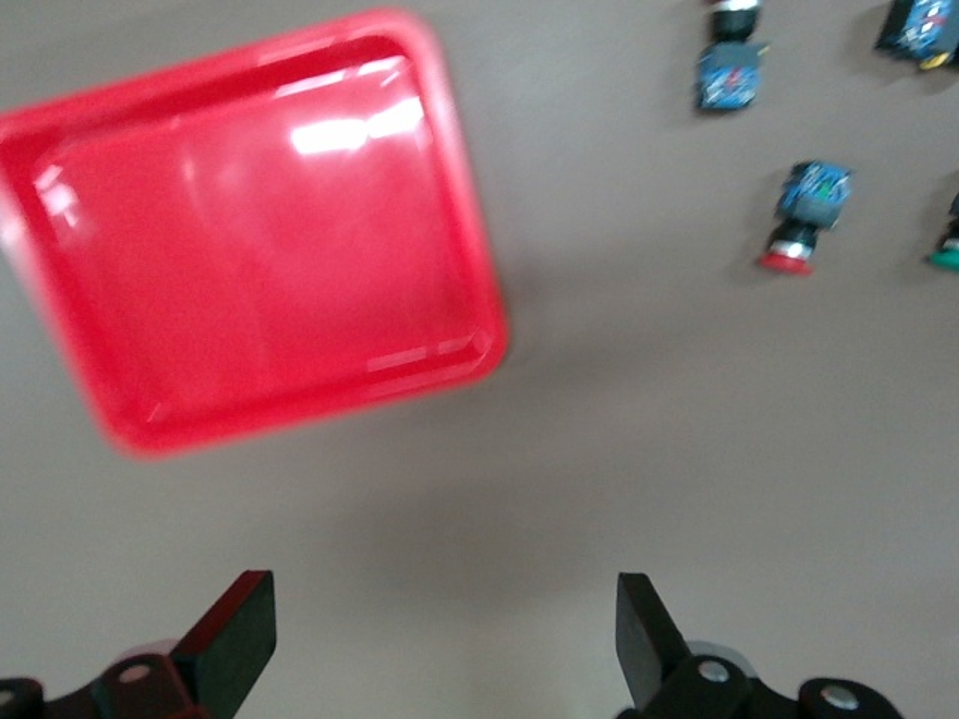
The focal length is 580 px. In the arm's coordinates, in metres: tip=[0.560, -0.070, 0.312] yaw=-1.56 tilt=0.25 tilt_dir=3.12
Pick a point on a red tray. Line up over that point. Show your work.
Red tray: at (244, 238)
Where the gripper would land: (472, 314)
Error right in the picture: about -0.173 m
Error up in the picture: about 0.063 m
Picture right, in the arm's axes = (cos(yaw), sin(yaw)) = (cos(-1.56), sin(-1.56)) = (0.011, -1.000)
Picture up, in the arm's axes = (-sin(yaw), cos(yaw)) = (1.000, 0.011)
Move = error right * picture right + error up * picture up = -0.173 * (0.011, -1.000) + 0.063 * (1.000, 0.011) = (0.061, 0.174) m
Goal = tip + move = (0.560, -0.070) + (0.061, 0.174) = (0.621, 0.104) m
Length of the move = sqrt(0.061^2 + 0.174^2) = 0.184 m
Lined up to begin with (within 0.02 m)? 0.184 >= 0.02, so no
